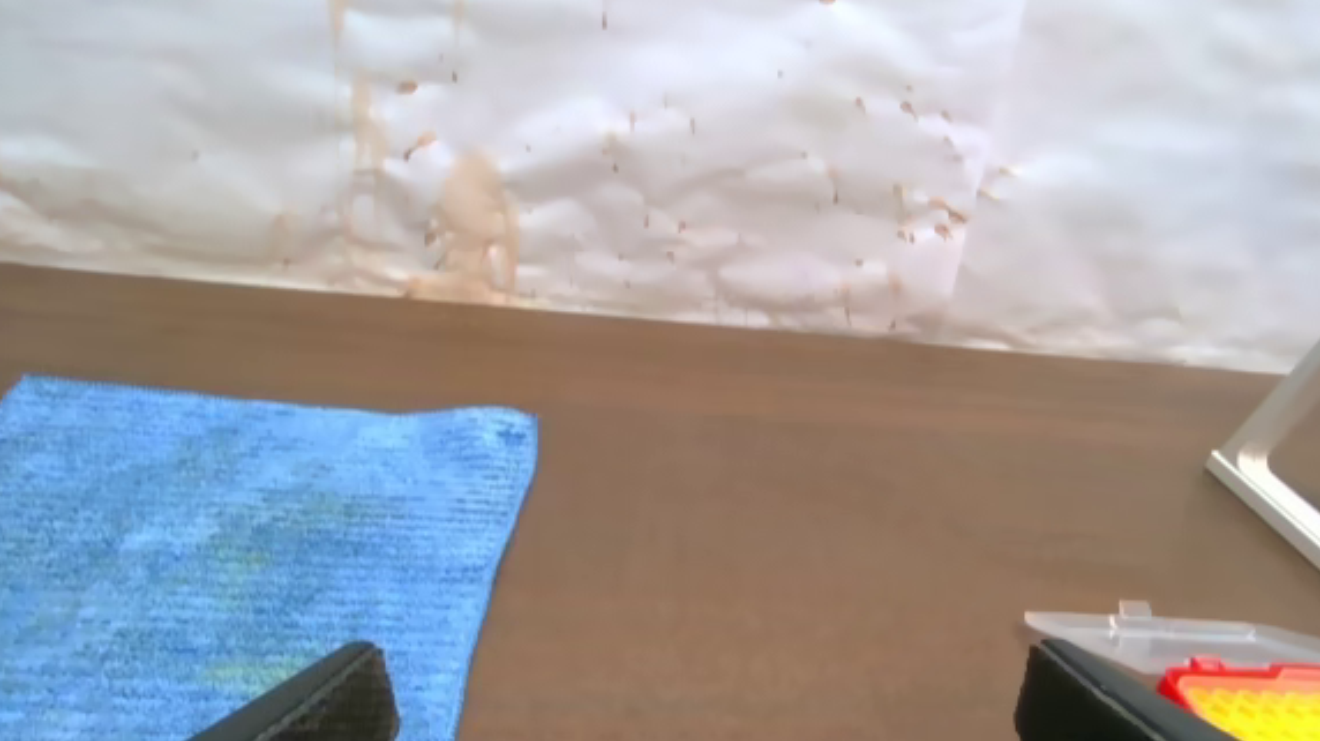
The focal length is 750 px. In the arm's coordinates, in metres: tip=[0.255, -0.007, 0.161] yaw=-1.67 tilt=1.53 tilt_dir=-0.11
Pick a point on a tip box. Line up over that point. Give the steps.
Tip box: pixel (1291, 709)
Spot straight below the gripper: below the image
Offset right in the image ≈ 0.227 m
Offset up in the image ≈ 0.127 m
Image right, in the arm's axes = (cos(yaw), sin(yaw)) = (cos(-1.67), sin(-1.67)) = (-0.099, -0.995)
Image up, in the arm's axes = (-sin(yaw), cos(yaw)) = (0.995, -0.099)
Move = offset right × image right + offset up × image up = 0.227 × (-0.099, -0.995) + 0.127 × (0.995, -0.099) = (0.104, -0.238) m
Target = tip + move = (0.255, -0.007) + (0.104, -0.238) = (0.359, -0.245) m
Length of the move = √(0.104² + (-0.238)²) = 0.260 m
Lined up already (within 0.02 m)? 0.260 ≥ 0.02, so no
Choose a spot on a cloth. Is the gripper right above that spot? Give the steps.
Cloth: pixel (197, 548)
Spot straight below the gripper: below the image
Offset right in the image ≈ -0.211 m
Offset up in the image ≈ 0.180 m
Image right, in the arm's axes = (cos(yaw), sin(yaw)) = (cos(-1.67), sin(-1.67)) = (-0.099, -0.995)
Image up, in the arm's axes = (-sin(yaw), cos(yaw)) = (0.995, -0.099)
Move = offset right × image right + offset up × image up = -0.211 × (-0.099, -0.995) + 0.180 × (0.995, -0.099) = (0.200, 0.192) m
Target = tip + move = (0.255, -0.007) + (0.200, 0.192) = (0.455, 0.185) m
Length of the move = √(0.200² + 0.192²) = 0.277 m
Lined up (within 0.02 m)? 0.277 ≥ 0.02, so no
